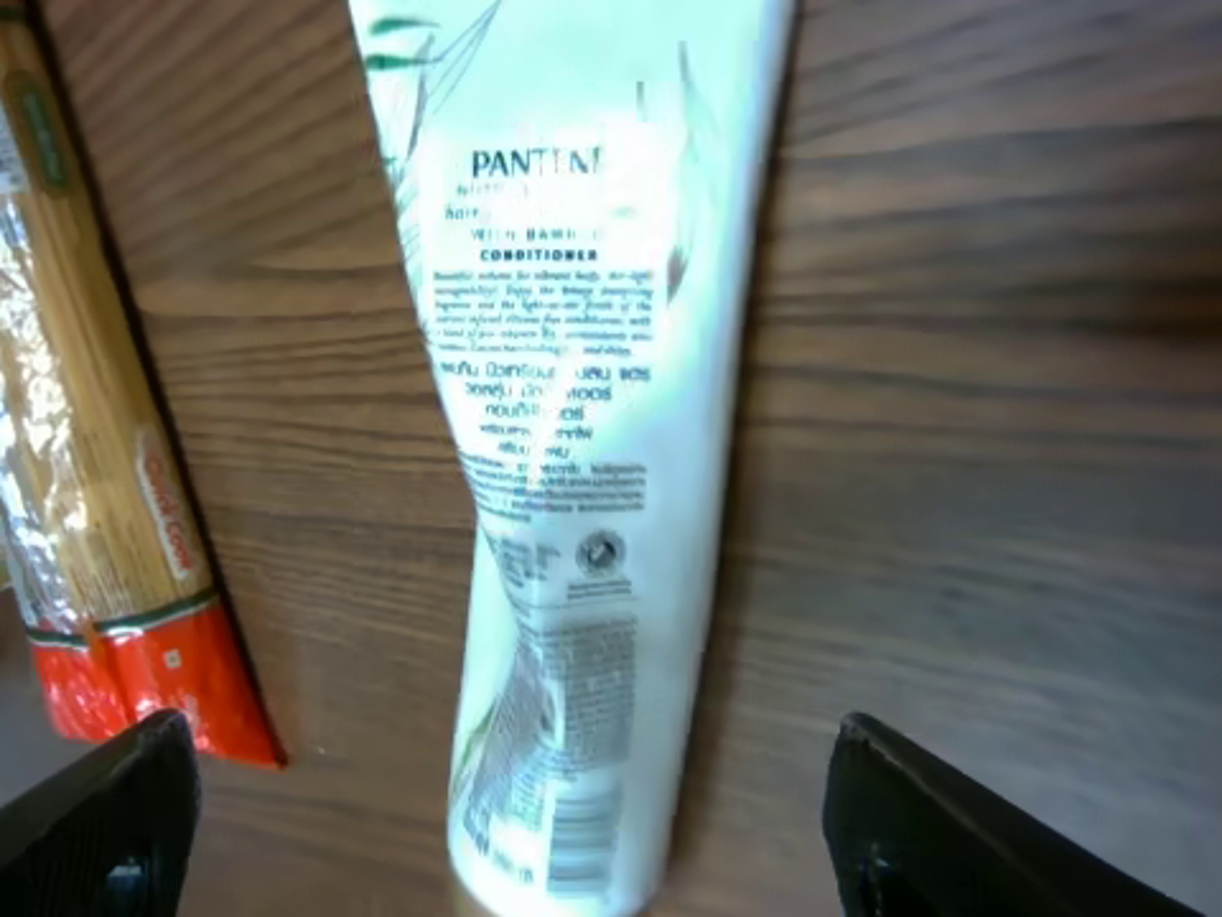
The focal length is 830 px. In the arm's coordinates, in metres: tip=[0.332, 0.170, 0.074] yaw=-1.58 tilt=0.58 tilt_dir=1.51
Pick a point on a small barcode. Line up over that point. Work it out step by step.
Small barcode: at (584, 813)
Spot straight below the gripper: (713, 531)
Error right in the image ≈ -0.012 m
Error up in the image ≈ -0.054 m
Image right, in the arm's axes = (cos(yaw), sin(yaw)) = (cos(-1.58), sin(-1.58)) = (-0.009, -1.000)
Image up, in the arm's axes = (-sin(yaw), cos(yaw)) = (1.000, -0.009)
Move = error right × image right + error up × image up = -0.012 × (-0.009, -1.000) + (-0.054) × (1.000, -0.009) = (-0.054, 0.012) m
New position = tip + move = (0.332, 0.170) + (-0.054, 0.012) = (0.278, 0.182) m
Distance to move = √((-0.054)² + 0.012²) = 0.055 m
Lined up already (within 0.02 m)? 0.055 ≥ 0.02, so no
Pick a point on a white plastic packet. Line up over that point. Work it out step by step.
White plastic packet: at (574, 113)
Spot straight below the gripper: (713, 531)
Error right in the image ≈ -0.027 m
Error up in the image ≈ 0.069 m
Image right, in the arm's axes = (cos(yaw), sin(yaw)) = (cos(-1.58), sin(-1.58)) = (-0.009, -1.000)
Image up, in the arm's axes = (-sin(yaw), cos(yaw)) = (1.000, -0.009)
Move = error right × image right + error up × image up = -0.027 × (-0.009, -1.000) + 0.069 × (1.000, -0.009) = (0.069, 0.026) m
New position = tip + move = (0.332, 0.170) + (0.069, 0.026) = (0.401, 0.196) m
Distance to move = √(0.069² + 0.026²) = 0.074 m
Lined up already (within 0.02 m)? 0.074 ≥ 0.02, so no
